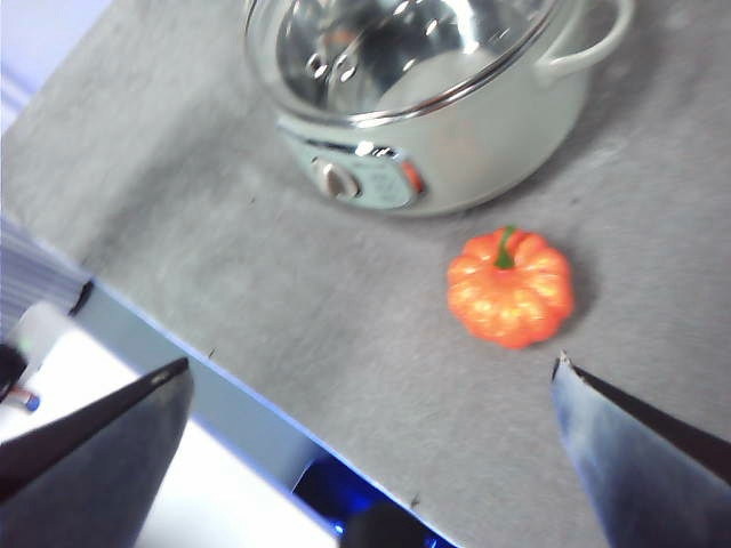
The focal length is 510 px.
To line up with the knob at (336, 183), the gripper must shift left.
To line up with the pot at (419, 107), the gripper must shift right.
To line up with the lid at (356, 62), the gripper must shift left.
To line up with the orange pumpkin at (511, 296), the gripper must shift right.
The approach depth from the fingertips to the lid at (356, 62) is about 40.8 centimetres.
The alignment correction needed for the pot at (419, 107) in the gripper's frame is 2.7 centimetres to the right and 5.3 centimetres up.
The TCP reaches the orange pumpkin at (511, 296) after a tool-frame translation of 8.8 centimetres to the right, 6.1 centimetres down and 18.5 centimetres forward.
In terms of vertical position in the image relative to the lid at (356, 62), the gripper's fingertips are further down.
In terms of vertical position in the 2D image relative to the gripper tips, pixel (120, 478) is further down.
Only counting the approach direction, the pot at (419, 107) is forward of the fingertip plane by 20.3 centimetres.
